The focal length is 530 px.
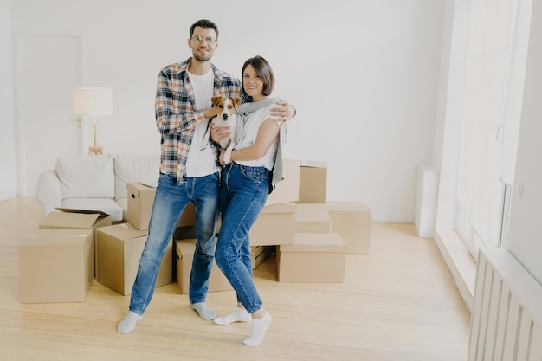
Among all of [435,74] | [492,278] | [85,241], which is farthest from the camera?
[435,74]

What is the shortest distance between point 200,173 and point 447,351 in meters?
1.62

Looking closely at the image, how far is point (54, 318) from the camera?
3.09 metres

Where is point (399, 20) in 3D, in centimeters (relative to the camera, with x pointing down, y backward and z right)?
(-163, -540, 130)

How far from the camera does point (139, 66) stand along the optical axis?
5.93 metres

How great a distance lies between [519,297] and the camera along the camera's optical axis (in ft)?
6.26

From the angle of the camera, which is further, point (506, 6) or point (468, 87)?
point (468, 87)

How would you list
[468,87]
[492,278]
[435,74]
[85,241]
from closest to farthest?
[492,278] → [85,241] → [468,87] → [435,74]

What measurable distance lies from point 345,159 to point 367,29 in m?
1.36

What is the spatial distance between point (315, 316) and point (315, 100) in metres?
2.94

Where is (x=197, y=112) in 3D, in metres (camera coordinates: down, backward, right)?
(-0.35, -2.79, -0.38)

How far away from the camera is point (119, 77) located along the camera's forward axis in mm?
5980

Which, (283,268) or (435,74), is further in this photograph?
(435,74)

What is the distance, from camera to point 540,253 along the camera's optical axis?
2.10 m

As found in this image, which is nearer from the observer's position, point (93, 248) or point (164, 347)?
point (164, 347)

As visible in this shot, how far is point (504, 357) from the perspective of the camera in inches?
80.0

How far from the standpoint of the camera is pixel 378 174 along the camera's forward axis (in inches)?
223

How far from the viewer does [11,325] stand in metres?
2.98

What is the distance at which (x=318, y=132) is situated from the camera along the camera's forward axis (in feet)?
18.7

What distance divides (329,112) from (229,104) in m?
3.05

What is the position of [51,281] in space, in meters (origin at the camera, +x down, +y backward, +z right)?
(0.62, -3.28, -1.35)

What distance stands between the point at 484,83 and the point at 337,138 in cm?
204

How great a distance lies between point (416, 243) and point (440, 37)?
2115 mm
